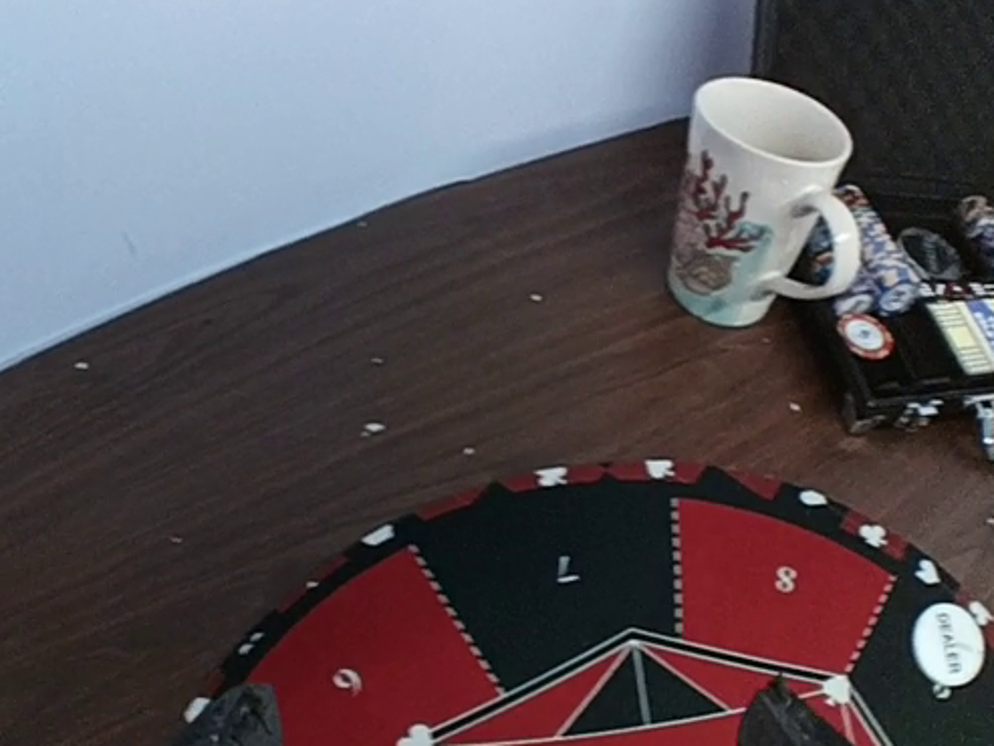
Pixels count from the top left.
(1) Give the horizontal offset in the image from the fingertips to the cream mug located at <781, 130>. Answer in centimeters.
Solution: Should be 16.3 cm to the right.
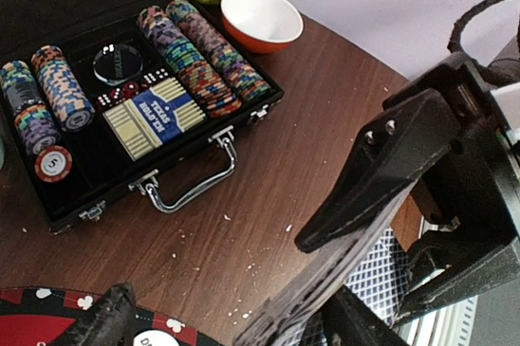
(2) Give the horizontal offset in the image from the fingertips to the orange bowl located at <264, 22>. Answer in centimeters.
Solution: Should be 4.9 cm to the right.
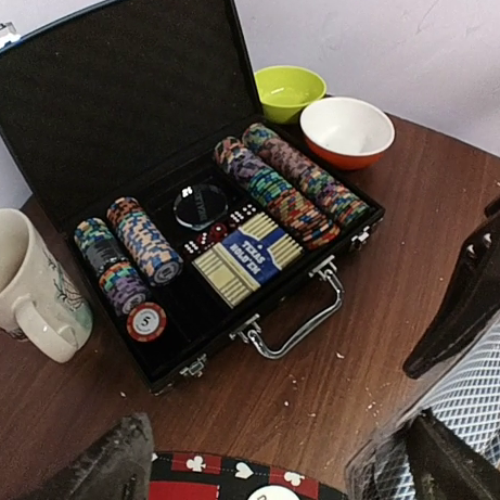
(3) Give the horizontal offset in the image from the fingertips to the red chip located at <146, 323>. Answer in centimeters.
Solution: Should be 12.3 cm to the left.
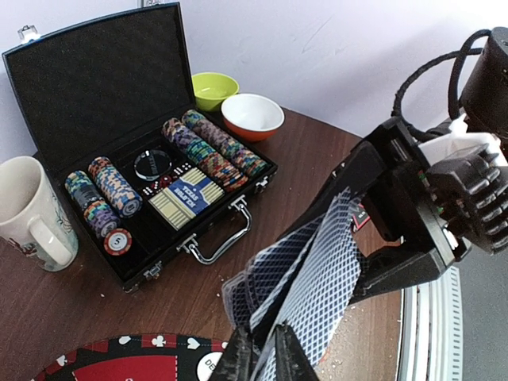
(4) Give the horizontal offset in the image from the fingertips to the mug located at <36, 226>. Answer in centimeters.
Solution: Should be 21.9 cm to the left.
